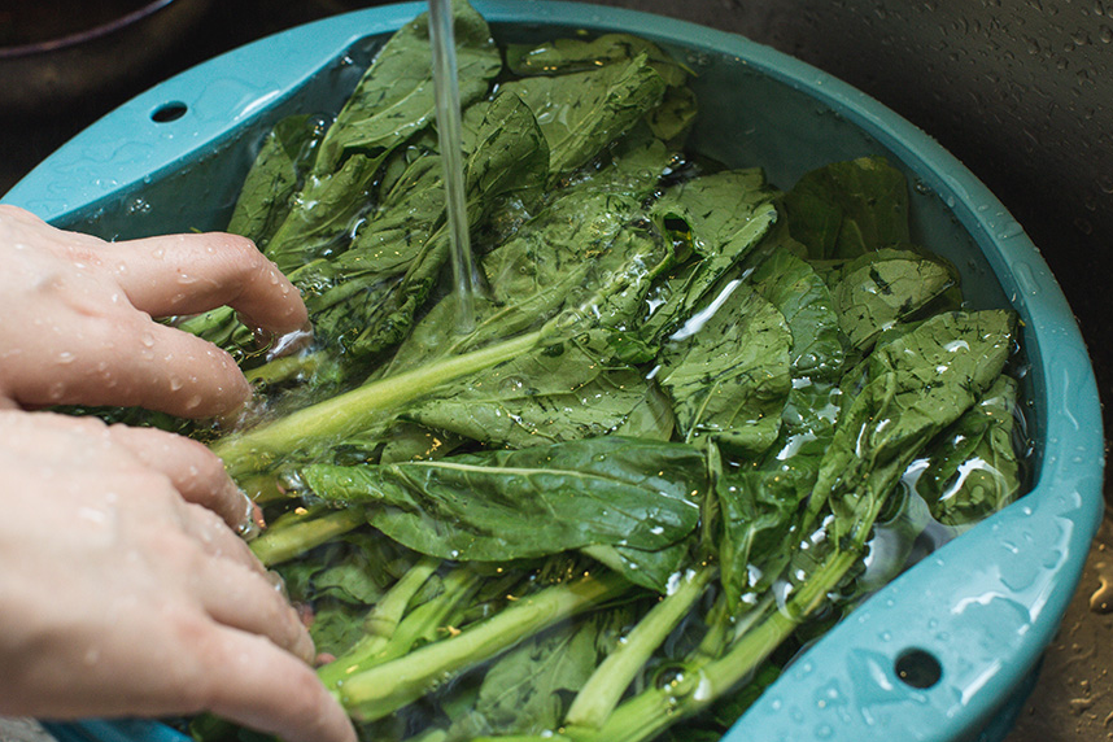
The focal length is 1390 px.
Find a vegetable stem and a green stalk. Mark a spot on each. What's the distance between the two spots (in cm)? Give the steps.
Vegetable stem: pixel (358, 409), depth ≈ 43.9 cm
Green stalk: pixel (638, 708), depth ≈ 37.2 cm
Difference in the image plane ≈ 11.6 cm
Depth difference = 43.9 - 37.2 = 6.7 cm
Straight-line distance = √(difference in the image plane² + depth difference²) = √(11.6² + 6.7²) = 13.4 cm
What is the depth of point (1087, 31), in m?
0.44
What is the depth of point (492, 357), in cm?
44.6
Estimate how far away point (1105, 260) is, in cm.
48.3
